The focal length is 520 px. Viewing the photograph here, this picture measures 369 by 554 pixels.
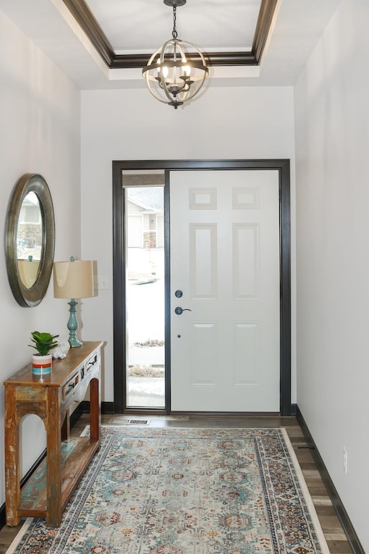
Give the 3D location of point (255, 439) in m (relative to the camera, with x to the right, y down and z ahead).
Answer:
(0.53, 1.21, 3.85)

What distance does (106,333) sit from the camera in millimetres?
4479

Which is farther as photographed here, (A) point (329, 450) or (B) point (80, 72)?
(B) point (80, 72)

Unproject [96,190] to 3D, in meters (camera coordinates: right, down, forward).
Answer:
(-0.75, -0.74, 4.48)

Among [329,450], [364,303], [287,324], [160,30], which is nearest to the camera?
[364,303]

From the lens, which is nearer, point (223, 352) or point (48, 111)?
point (48, 111)

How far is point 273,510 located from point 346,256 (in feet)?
4.63

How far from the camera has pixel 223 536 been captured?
2543 mm

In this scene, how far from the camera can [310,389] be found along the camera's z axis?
3.73 metres

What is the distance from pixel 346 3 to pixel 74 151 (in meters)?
2.38

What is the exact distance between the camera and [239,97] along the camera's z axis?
14.4ft

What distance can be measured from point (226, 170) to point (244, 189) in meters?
0.22

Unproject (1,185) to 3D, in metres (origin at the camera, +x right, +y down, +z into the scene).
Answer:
(-0.97, -0.48, 2.75)

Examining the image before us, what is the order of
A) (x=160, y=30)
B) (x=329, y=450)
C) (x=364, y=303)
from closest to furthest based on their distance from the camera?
(x=364, y=303) → (x=329, y=450) → (x=160, y=30)

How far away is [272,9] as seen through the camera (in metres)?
3.11

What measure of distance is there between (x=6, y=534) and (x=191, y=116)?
11.0 ft

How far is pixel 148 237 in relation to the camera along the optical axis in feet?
14.8

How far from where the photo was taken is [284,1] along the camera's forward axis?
2780 mm

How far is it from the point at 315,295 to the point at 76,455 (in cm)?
189

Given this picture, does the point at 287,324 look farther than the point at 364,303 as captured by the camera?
Yes

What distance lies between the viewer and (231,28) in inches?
141

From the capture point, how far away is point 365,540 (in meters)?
2.25

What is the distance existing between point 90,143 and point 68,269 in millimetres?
1608
